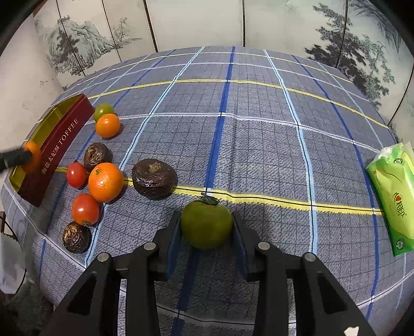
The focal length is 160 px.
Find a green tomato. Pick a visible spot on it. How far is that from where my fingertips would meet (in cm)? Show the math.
Where the fingertips would meet: at (207, 219), depth: about 12.9 cm
Green tomato: at (206, 223), depth: about 9.7 cm
Ahead = object depth - fingertip depth = 9.7 - 12.9 = -3.2 cm
Right of the fingertips: about -0.1 cm
Down from the fingertips: about -0.6 cm
Distance = sqrt(ahead^2 + right^2 + down^2) = sqrt((-3.2)^2 + (-0.1)^2 + (-0.6)^2) = 3.3 cm
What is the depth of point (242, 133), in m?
0.17
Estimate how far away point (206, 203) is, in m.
0.11
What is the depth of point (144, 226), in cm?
13.0
